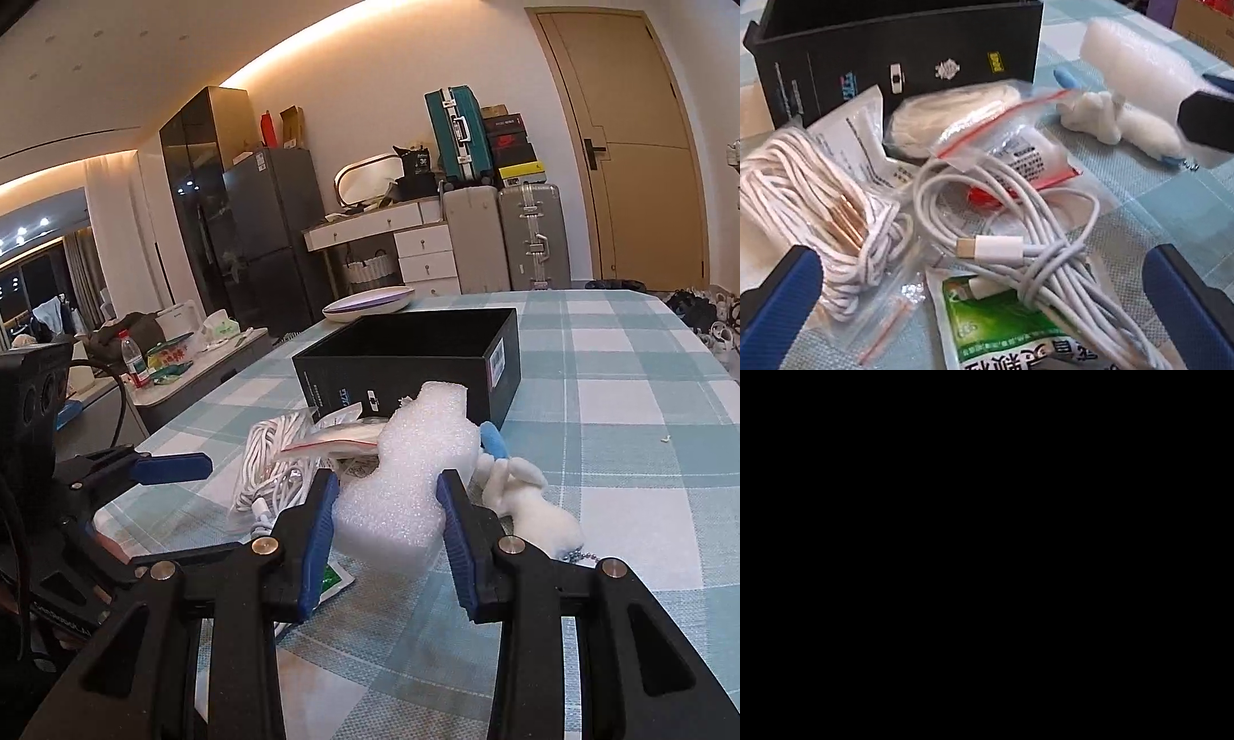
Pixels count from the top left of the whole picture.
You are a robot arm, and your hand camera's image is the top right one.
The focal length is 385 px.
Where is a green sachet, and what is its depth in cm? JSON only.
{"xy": [1006, 340], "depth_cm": 12.5}
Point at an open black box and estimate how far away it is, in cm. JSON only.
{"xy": [900, 46], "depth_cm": 21.2}
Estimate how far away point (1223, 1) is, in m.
1.05
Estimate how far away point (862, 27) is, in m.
0.20
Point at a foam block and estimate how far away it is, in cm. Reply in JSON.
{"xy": [1137, 77], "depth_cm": 15.1}
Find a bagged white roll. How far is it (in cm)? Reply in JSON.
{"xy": [938, 115], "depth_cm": 18.2}
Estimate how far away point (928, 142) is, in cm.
17.3
